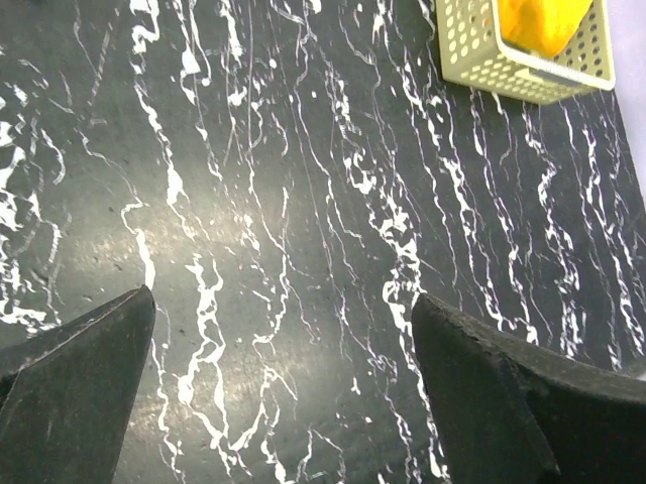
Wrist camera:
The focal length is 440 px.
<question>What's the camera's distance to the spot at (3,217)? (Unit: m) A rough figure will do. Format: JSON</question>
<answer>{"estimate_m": 0.28}</answer>
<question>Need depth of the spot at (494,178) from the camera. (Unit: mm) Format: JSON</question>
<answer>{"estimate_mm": 547}</answer>
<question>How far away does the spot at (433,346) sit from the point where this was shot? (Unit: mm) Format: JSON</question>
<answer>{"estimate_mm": 129}</answer>
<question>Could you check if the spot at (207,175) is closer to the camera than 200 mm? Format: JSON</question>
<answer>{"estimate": false}</answer>
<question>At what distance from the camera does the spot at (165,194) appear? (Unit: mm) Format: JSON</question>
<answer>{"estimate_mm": 340}</answer>
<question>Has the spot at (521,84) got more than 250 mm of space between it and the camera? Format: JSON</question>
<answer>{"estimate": true}</answer>
